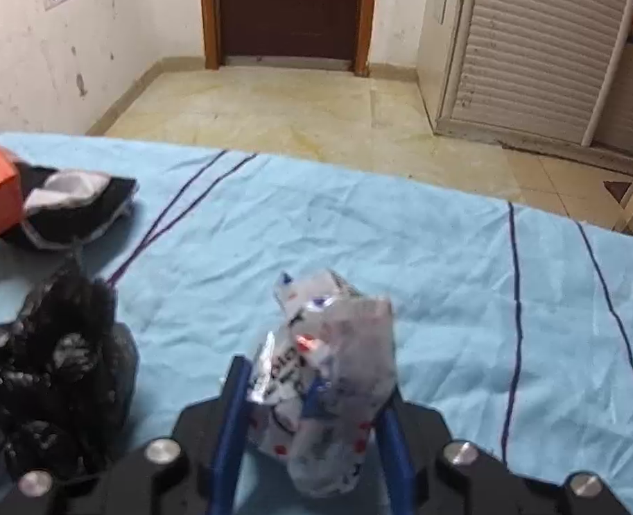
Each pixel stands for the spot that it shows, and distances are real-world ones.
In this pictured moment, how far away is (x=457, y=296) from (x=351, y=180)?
0.270ft

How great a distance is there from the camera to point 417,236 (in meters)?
0.189

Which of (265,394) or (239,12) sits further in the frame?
(239,12)

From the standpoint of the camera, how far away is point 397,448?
0.084 meters

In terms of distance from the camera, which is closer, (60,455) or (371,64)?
(60,455)

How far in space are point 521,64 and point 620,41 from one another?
19.53 inches

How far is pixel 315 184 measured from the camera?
211mm

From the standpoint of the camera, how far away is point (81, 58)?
1.435 m

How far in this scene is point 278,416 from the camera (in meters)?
0.102

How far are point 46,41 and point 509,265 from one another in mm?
1663

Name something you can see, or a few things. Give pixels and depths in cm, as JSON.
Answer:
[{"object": "crumpled black plastic bag", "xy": [60, 369], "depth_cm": 9.9}]

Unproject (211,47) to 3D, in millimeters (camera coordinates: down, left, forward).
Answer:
(-1167, 574, 2118)

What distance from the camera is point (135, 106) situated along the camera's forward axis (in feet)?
6.263

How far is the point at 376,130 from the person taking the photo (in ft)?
5.819

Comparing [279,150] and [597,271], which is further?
[279,150]

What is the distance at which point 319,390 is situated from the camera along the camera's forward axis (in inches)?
3.77

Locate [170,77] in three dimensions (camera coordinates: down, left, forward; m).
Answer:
(-1.016, 0.815, 2.152)

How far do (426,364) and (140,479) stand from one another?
10.8cm
